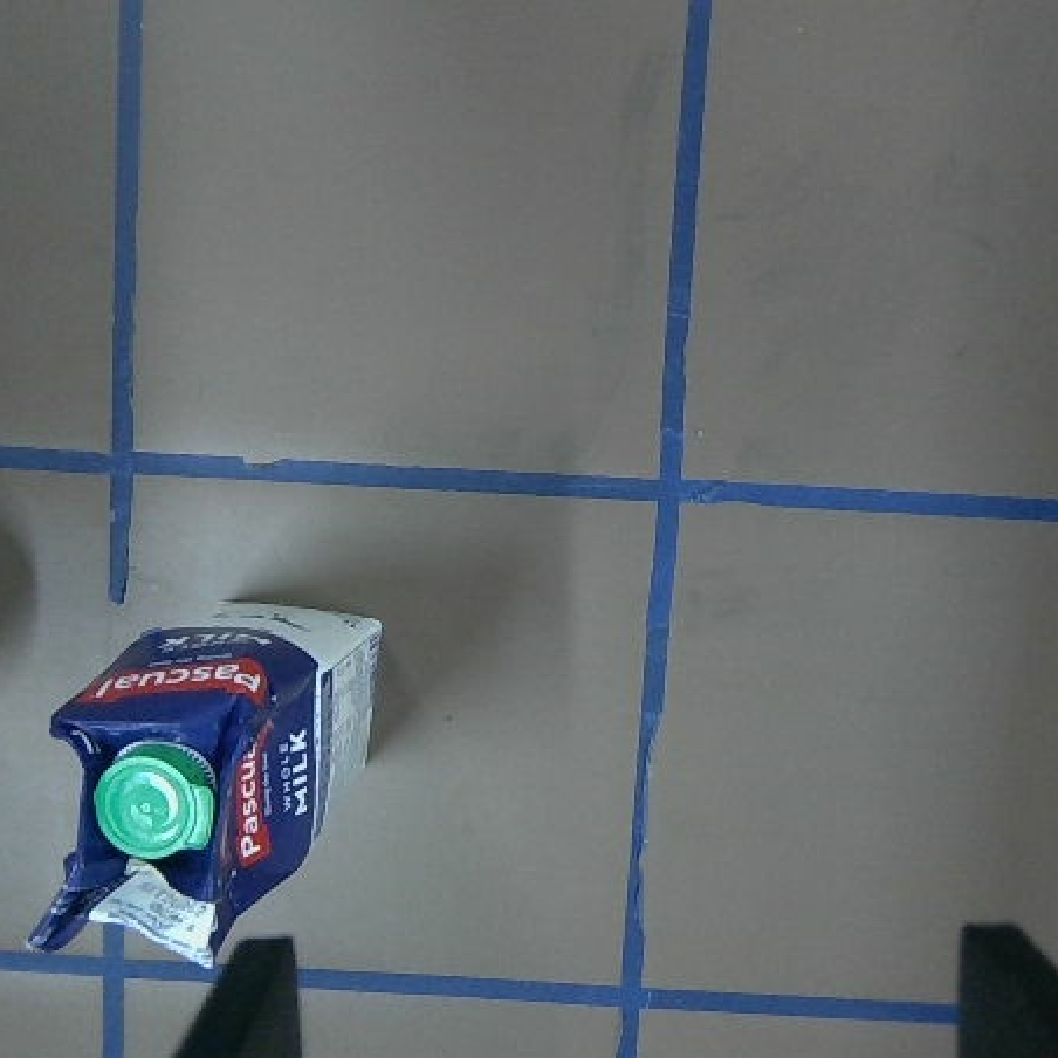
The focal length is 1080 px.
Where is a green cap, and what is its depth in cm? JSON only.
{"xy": [153, 797], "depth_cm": 30.4}
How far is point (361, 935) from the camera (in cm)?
50.8
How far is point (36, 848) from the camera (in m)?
0.506
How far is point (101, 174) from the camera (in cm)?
46.9
